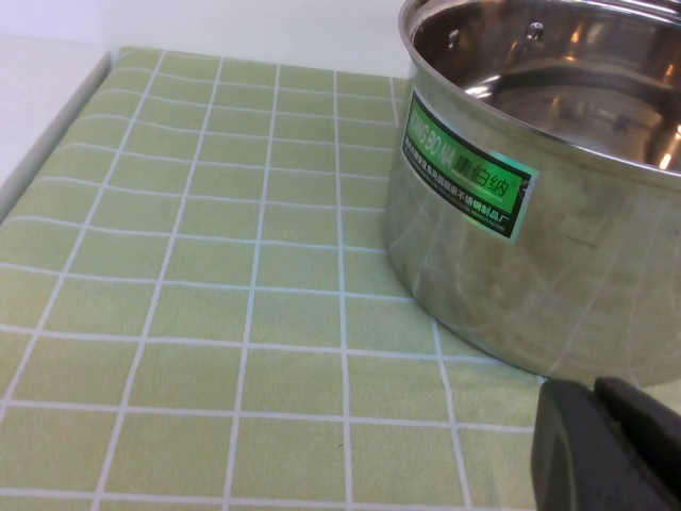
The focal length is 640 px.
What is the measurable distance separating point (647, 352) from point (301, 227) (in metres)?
0.20

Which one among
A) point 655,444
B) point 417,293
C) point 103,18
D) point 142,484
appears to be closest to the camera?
point 655,444

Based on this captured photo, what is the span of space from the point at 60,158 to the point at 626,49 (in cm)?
37.5

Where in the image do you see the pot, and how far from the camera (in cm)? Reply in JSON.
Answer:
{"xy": [543, 203], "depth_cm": 26.9}

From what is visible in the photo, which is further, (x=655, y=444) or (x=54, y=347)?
(x=54, y=347)

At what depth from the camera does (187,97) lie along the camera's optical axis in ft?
1.71

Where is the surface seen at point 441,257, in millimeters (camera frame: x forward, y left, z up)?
(326, -53, 3)

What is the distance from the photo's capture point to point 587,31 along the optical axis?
410mm

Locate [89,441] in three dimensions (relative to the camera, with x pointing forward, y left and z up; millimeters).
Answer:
(271, 103, -74)

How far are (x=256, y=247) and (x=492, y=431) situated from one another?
17.1cm

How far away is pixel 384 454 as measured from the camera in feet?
0.92

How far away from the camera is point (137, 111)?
49.4cm

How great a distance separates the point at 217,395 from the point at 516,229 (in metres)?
0.15

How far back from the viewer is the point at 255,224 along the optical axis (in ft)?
1.31

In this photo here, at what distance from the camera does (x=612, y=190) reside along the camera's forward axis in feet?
0.83

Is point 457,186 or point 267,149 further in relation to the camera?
point 267,149

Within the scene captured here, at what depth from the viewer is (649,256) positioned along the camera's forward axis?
27.0 cm

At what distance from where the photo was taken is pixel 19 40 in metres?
0.56
